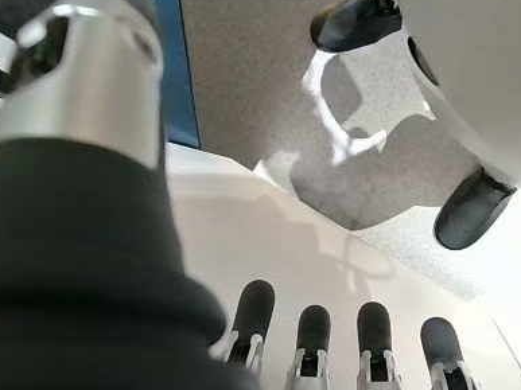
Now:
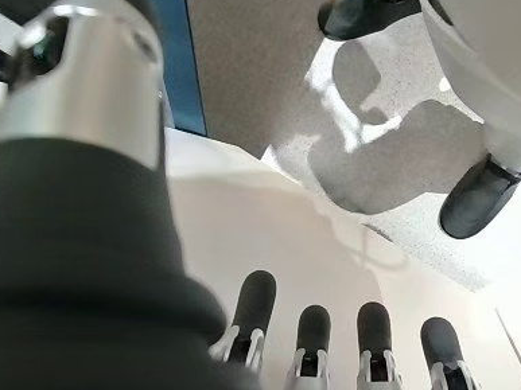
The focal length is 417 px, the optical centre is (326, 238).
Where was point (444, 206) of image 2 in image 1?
[440, 217]
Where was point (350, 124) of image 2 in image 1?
[339, 137]
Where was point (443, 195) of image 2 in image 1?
[436, 208]
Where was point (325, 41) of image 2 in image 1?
[317, 52]
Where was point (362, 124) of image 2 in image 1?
[351, 137]
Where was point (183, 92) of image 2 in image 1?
[176, 104]
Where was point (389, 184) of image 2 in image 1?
[383, 196]
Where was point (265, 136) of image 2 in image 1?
[258, 148]
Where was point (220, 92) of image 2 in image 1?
[211, 103]
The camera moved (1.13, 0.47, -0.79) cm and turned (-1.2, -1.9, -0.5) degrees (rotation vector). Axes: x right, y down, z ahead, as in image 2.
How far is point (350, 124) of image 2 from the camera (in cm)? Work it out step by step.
Same point in image 1: (339, 137)
Lens distortion: small
Without the rotation = (339, 137) rotated by (1.2, 1.9, 0.5) degrees = (354, 128)
Parallax in x = 354 - 350 = 4 px, too small to triangulate
Estimated depth ≈ 64.3 cm
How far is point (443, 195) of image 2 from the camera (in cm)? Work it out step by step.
Same point in image 1: (436, 208)
Lens distortion: small
Without the rotation = (436, 208) rotated by (1.2, 1.9, 0.5) degrees = (451, 200)
Parallax in x = 451 - 443 = 8 px, too small to triangulate
Estimated depth ≈ 63.5 cm
